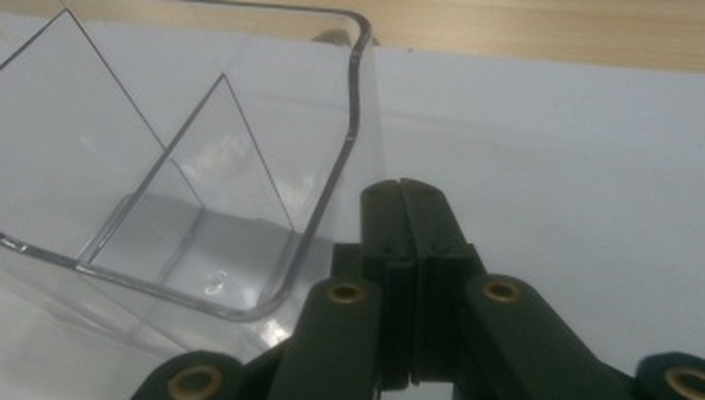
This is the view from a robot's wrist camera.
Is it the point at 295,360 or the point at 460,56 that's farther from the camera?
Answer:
the point at 460,56
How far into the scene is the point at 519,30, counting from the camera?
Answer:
27.2 cm
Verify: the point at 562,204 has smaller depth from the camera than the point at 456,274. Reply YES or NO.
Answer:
NO
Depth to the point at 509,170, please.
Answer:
19.1 cm
